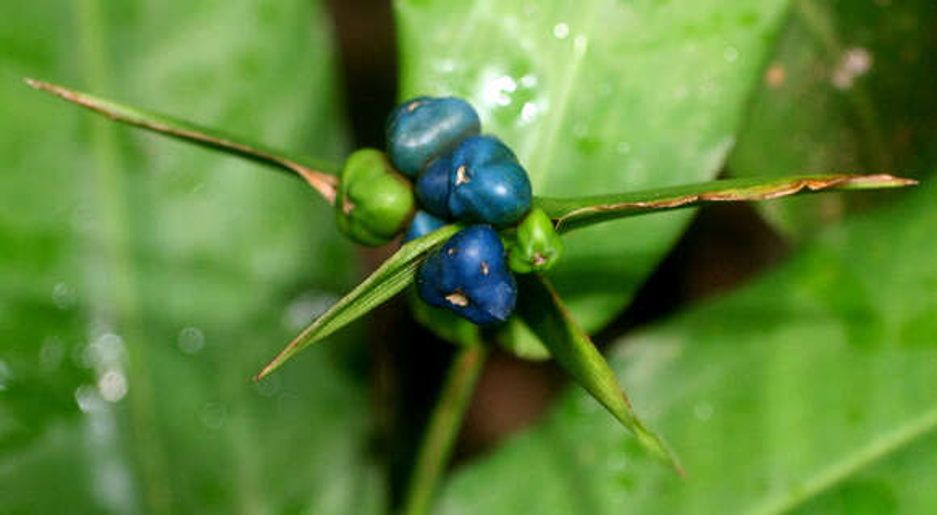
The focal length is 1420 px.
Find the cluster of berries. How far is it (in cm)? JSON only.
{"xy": [446, 199], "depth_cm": 12.5}
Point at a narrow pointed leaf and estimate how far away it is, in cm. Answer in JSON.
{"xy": [703, 194], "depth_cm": 10.7}
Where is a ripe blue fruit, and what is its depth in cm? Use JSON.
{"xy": [477, 183], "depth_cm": 11.9}
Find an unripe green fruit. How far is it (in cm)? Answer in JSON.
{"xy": [372, 199], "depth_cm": 12.7}
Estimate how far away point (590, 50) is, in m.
0.153
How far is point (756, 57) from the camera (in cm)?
15.3
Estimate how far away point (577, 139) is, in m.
0.154
